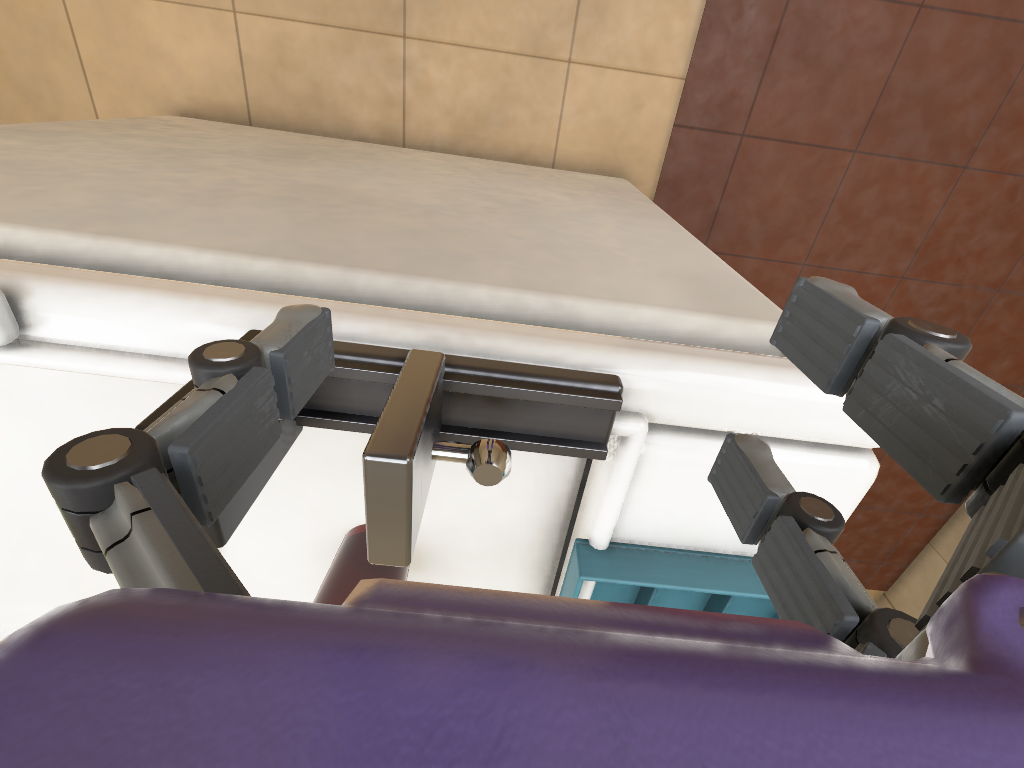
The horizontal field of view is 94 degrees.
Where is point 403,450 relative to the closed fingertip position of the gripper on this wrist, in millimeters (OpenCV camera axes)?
(-52, 32, 39)

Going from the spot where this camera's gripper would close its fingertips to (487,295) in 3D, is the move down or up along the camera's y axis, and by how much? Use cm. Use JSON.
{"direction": "up", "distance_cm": 5.9}

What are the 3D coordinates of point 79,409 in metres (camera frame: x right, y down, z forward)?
(-0.328, 0.019, 0.360)

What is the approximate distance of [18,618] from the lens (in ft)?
1.661

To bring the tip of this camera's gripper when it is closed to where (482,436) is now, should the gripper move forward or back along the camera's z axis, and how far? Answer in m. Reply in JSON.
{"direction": "forward", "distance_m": 0.130}

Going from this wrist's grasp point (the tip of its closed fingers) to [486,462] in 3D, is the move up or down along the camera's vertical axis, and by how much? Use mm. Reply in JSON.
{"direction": "down", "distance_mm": 43}

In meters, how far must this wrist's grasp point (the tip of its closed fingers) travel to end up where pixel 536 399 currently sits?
0.116

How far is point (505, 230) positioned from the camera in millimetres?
502

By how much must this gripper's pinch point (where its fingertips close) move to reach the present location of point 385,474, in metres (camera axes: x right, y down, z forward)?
(-0.059, 0.042, 0.039)

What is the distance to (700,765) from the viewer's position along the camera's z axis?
0.025 m

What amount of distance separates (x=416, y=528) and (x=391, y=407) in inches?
2.31

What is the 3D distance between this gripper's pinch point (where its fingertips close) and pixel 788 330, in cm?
6.9

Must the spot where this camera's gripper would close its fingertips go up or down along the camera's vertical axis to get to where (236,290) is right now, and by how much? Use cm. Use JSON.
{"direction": "up", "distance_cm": 5.1}

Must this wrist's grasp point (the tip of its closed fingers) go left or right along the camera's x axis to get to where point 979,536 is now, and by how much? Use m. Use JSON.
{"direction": "right", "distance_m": 0.054}

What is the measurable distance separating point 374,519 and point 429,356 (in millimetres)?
90

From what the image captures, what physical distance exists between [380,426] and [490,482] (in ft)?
0.198

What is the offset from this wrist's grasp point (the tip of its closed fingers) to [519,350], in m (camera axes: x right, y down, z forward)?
(-0.005, -0.014, 0.135)

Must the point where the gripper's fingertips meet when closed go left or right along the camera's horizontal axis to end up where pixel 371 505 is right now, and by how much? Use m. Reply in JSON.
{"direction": "left", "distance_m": 0.067}

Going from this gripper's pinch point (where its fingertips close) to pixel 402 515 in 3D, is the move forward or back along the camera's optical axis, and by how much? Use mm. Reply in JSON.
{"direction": "forward", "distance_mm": 50}

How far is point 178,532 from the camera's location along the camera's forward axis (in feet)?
0.223
